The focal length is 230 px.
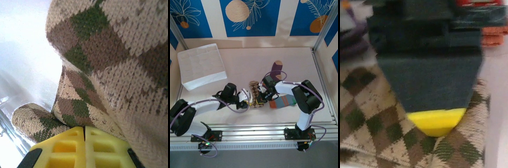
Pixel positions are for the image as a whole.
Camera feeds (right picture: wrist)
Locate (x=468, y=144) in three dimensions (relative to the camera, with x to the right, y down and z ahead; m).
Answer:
(0.027, 0.038, 0.140)

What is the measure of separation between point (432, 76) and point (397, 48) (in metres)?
0.02

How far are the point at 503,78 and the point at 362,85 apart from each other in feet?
0.39

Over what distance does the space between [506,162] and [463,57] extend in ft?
0.30

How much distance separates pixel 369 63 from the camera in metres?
0.22

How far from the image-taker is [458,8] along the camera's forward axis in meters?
0.10

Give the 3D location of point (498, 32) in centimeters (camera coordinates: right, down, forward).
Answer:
(6.8, -4.7, 20.7)

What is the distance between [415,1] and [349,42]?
0.14m

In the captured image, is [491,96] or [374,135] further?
[491,96]

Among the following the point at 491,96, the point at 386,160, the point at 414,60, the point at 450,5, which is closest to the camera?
the point at 450,5

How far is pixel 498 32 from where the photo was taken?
20.7 centimetres

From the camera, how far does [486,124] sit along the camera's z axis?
0.15 m

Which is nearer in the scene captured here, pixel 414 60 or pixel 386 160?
pixel 414 60

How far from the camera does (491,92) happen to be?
19.4 centimetres

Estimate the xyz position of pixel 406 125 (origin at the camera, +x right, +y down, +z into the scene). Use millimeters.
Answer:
(-13, 31, 173)

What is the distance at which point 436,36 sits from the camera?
125mm

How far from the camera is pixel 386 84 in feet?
0.60

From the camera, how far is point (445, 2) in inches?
3.73

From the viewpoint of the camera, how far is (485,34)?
210mm

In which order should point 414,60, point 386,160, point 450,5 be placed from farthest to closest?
1. point 386,160
2. point 414,60
3. point 450,5

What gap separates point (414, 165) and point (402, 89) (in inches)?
2.32

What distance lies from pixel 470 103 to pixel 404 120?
5.3 cm
